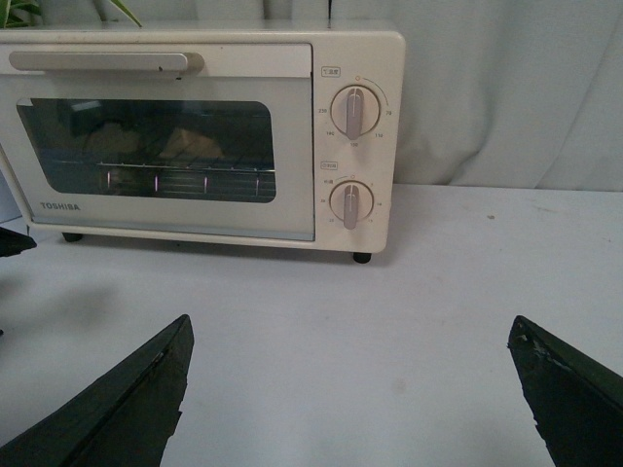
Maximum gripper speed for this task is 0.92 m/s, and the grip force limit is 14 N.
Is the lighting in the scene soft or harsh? The lighting is soft and diffuse, with only faint shadows.
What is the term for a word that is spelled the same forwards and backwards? A palindrome
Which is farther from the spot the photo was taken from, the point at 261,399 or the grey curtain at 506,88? The grey curtain at 506,88.
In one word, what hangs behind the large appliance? Curtain
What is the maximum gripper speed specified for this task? 0.92 m/s
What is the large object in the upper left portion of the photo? It is a cream-coloured toaster oven.
